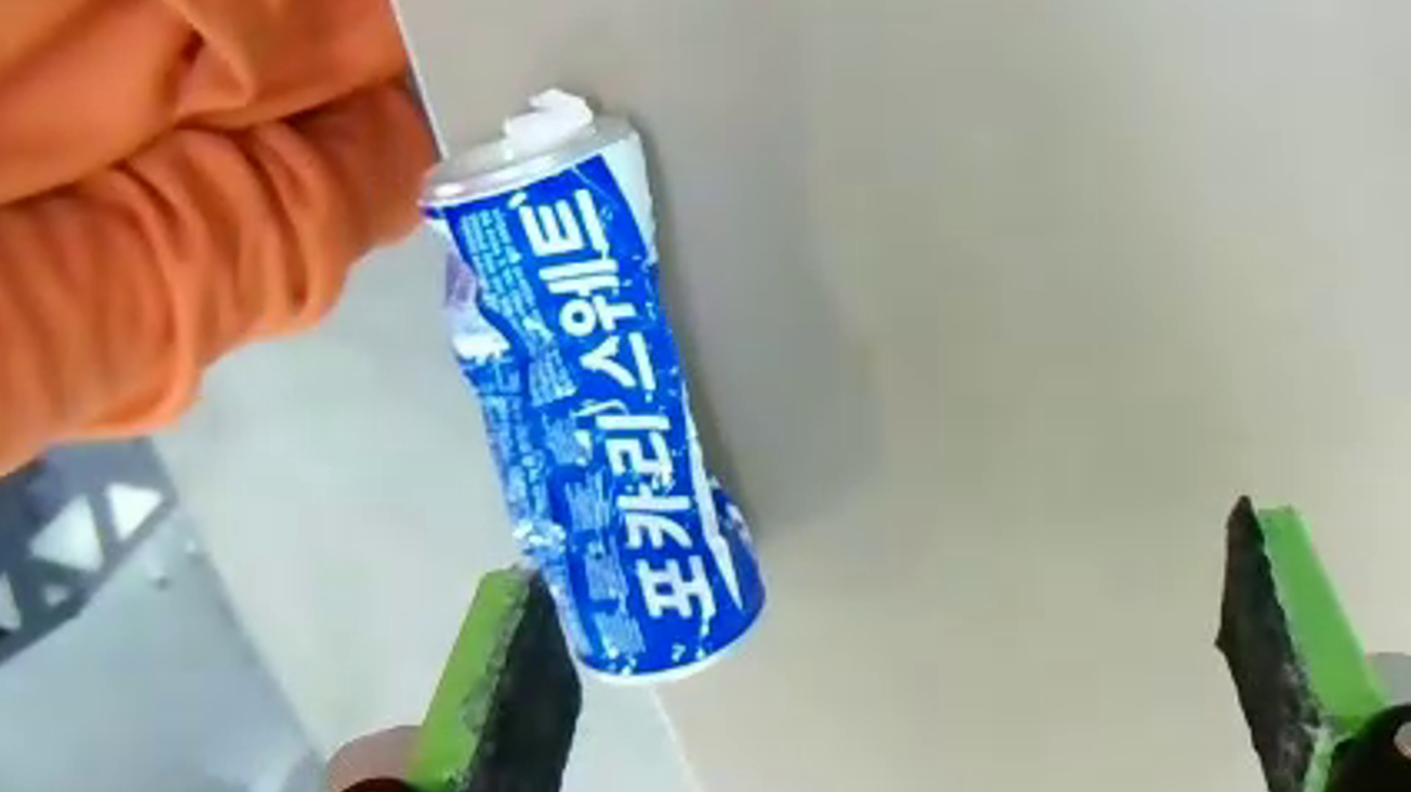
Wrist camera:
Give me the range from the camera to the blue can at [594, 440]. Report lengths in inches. 10.2 inches
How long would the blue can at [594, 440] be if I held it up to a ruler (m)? 0.132 meters
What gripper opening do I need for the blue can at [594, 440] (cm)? 4.8 centimeters
